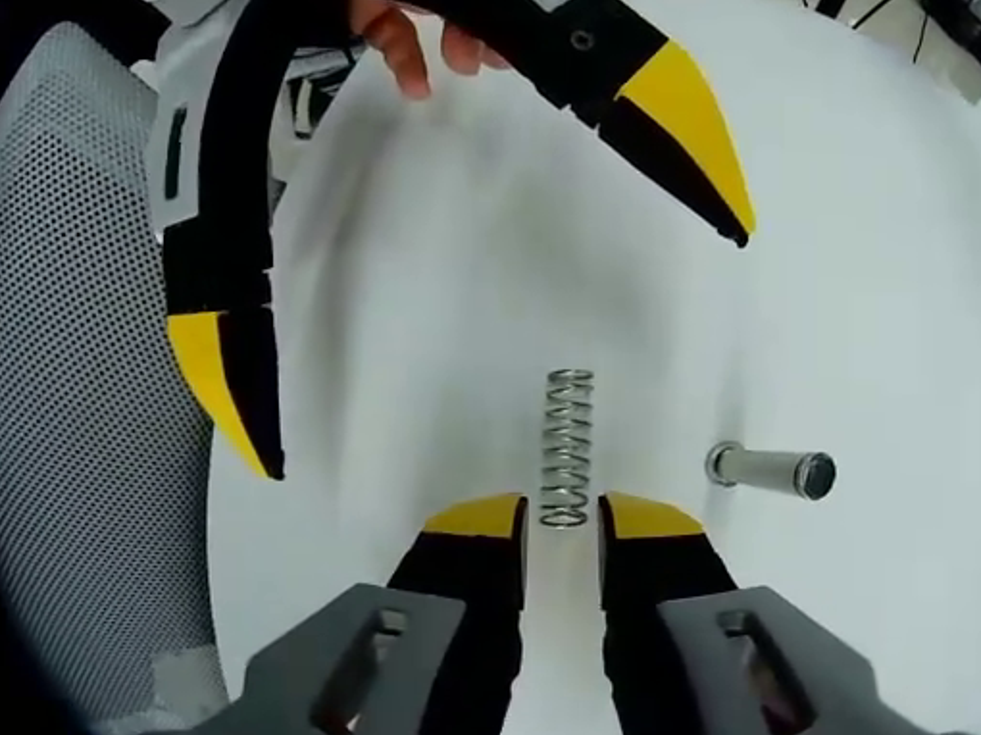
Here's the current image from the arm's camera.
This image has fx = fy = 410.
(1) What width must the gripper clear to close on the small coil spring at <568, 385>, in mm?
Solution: 15 mm
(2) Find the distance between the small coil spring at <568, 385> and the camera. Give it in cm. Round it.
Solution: 13 cm
